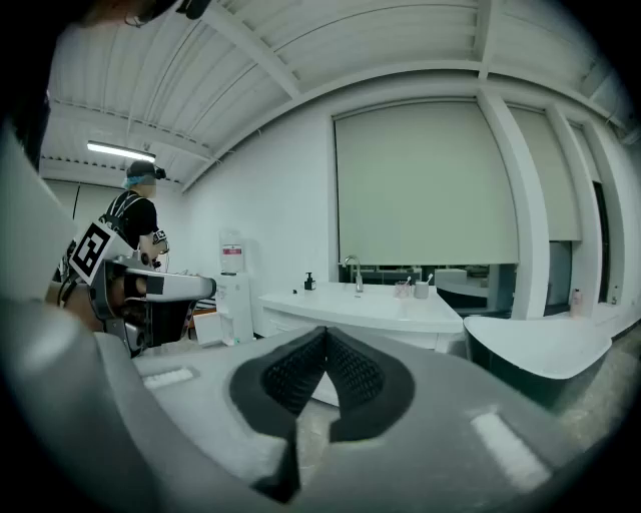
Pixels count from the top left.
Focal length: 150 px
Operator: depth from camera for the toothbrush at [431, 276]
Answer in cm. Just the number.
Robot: 77.2
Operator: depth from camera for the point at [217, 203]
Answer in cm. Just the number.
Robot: 210.3
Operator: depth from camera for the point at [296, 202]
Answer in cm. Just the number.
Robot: 137.3
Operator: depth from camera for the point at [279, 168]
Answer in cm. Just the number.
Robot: 148.6
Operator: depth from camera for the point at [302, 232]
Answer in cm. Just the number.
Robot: 134.0
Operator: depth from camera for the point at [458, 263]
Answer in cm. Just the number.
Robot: 94.7
